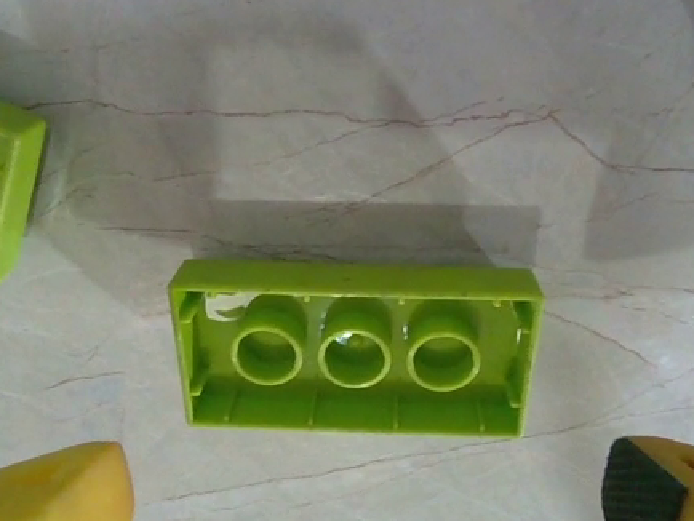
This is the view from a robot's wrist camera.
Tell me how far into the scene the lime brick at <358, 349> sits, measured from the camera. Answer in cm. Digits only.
11.9

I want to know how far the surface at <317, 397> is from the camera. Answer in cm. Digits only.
12.5

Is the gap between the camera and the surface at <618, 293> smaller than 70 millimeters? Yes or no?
No.

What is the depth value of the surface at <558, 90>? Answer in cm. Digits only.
10.2

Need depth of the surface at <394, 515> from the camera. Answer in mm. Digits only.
150

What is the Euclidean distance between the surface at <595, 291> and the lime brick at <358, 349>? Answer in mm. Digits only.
47

